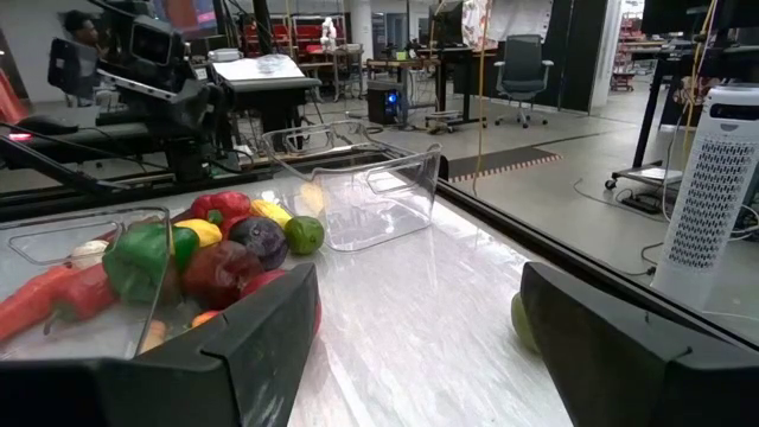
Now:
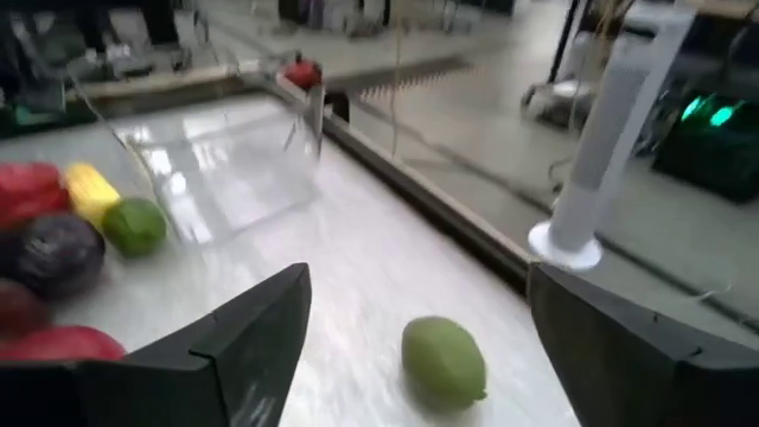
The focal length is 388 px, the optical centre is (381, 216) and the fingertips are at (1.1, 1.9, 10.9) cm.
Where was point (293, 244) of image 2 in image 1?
[414, 255]
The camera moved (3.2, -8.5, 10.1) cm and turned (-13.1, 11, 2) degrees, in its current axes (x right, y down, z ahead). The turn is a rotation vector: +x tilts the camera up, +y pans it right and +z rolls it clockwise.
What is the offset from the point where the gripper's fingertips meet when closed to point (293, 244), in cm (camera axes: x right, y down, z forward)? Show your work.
Same point in image 1: (414, 255)
Lens distortion: small
Corrected for the turn = (414, 255) rotated by (13.1, -11, -2) degrees = (339, 166)
Parallax in y = 166 - 244 = -78 px
Pixels from centre = 166 - 216 = -50 px
Depth = (focal length · move down - pixels from centre · move ahead) / parallax = (388 · (-8.5) - (-50) · 10.1) / (-78) = (-3298 - (-505)) / (-78) = -2793 / (-78) = 35.8 cm
Right of the camera = (x - centre x) · depth / focal length = (293 - 381) · 35.8 / 388 = -8.1 cm
Down from the camera = (y - centre y) · depth / focal length = (244 - 216) · 35.8 / 388 = 2.6 cm
Offset = (right, down, depth) - fingertips = (-8.1, 2.6, 35.8) - (1.1, 1.9, 10.9) = (-9.2, 0.7, 24.9) cm
Between the fingers? no
